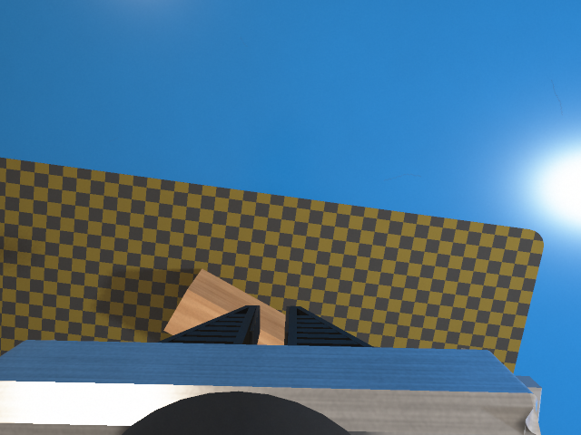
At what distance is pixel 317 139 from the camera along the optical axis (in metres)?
0.255

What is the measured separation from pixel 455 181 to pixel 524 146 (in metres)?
0.049

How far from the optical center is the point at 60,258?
26.4 cm

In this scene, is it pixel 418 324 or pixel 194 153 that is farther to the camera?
pixel 418 324

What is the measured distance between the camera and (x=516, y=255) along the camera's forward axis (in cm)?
26.9

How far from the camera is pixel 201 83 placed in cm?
24.9

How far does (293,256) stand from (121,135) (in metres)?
0.134

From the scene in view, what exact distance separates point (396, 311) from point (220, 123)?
6.71 inches

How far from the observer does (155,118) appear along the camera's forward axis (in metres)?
0.251

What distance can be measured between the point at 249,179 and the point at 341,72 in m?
0.089

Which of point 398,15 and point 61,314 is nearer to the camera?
point 398,15

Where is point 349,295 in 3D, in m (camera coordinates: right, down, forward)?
(0.039, 0.053, 0.271)

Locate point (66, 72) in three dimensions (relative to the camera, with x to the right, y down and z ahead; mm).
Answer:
(-137, -89, 246)

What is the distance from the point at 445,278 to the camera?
0.270 meters

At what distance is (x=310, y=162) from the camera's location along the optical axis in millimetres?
257

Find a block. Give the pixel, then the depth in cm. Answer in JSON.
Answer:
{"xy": [220, 301], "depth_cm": 23.5}

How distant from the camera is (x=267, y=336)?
0.231 m
